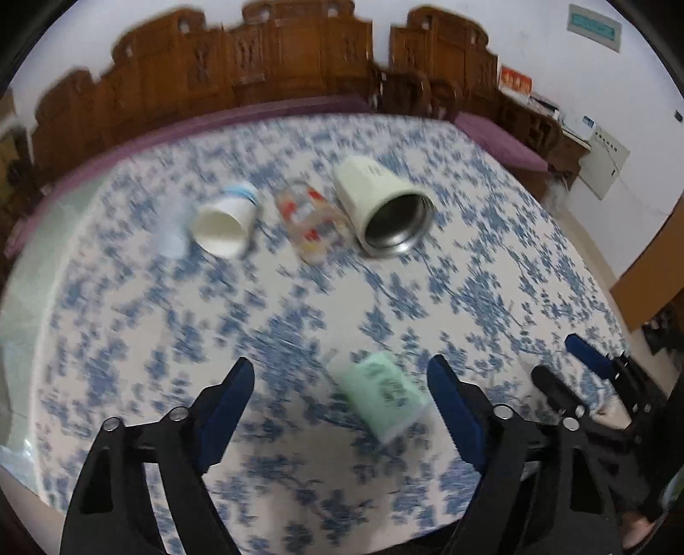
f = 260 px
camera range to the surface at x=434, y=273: 30 centimetres
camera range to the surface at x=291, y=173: 41 centimetres
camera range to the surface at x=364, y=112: 91 centimetres
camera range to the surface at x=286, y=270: 29 centimetres
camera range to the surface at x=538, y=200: 107 centimetres
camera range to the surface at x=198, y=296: 26 centimetres
